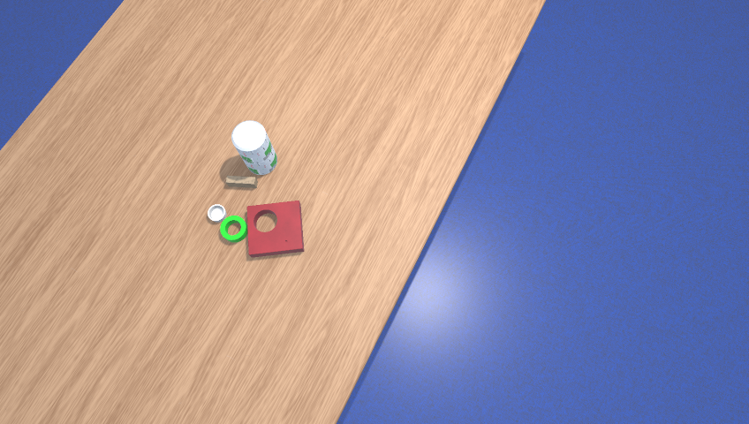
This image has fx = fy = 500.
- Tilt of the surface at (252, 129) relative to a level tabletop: 0°
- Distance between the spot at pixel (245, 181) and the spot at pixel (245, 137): 112 mm
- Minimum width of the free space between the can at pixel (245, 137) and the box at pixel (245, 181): 13 mm
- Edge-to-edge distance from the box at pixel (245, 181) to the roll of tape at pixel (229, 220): 68 mm
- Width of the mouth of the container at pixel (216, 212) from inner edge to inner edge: 30 mm
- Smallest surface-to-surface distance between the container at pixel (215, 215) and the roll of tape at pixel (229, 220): 7 mm
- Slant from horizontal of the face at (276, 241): 0°
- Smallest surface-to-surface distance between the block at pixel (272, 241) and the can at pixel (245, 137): 73 mm
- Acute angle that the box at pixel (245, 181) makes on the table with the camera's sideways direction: 4°
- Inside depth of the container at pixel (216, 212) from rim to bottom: 11 mm
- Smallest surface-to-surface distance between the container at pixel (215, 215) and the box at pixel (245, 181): 46 mm
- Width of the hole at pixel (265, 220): 47 mm
